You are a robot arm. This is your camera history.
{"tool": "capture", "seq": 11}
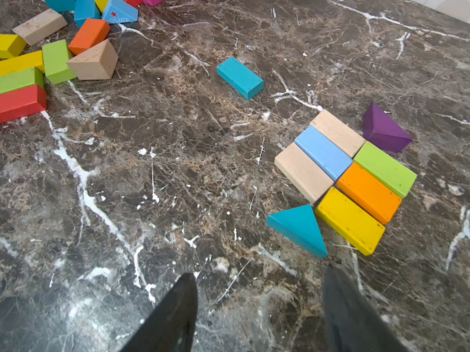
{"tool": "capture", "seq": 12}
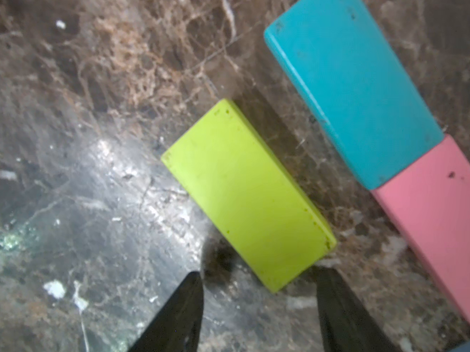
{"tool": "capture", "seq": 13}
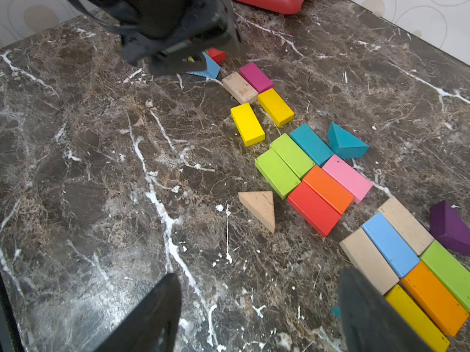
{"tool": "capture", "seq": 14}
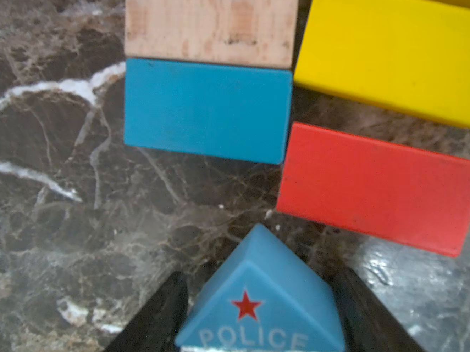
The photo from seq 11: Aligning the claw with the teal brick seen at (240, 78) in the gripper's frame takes 30mm left and 24mm up.
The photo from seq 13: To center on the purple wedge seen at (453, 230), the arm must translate right.
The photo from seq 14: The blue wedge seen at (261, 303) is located 24mm from the end effector's fingertips.
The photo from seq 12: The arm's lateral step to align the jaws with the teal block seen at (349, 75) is 27mm right.
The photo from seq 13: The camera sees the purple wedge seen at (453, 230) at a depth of 261mm.
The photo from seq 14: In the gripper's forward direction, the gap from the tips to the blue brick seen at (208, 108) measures 16mm.
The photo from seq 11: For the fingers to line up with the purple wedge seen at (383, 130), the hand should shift 130mm right.
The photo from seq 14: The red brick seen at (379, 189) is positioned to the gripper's right.
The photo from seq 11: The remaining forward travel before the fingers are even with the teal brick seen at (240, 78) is 249mm.
